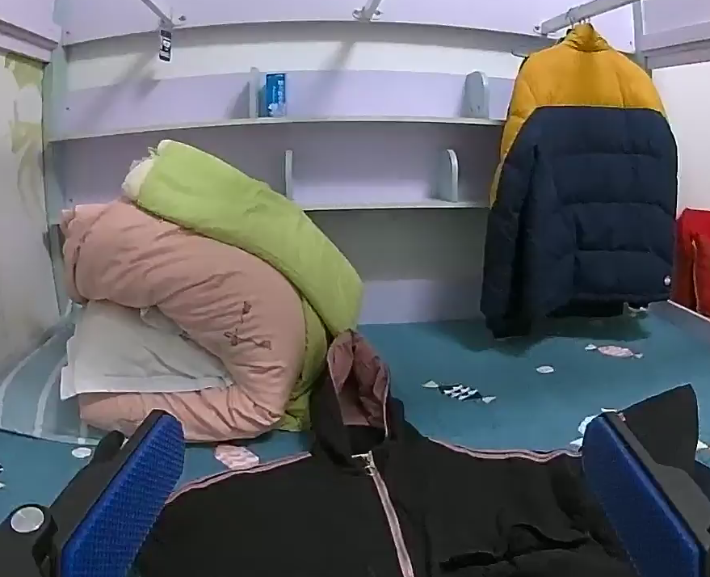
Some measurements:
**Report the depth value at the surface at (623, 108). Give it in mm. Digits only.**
1127

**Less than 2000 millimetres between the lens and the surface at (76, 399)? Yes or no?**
Yes.

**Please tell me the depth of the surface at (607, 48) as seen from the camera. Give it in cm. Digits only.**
111.8

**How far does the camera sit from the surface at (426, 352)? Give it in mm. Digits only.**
1363

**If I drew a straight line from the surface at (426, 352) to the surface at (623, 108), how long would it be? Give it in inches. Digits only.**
34.9

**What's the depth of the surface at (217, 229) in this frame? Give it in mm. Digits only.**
968

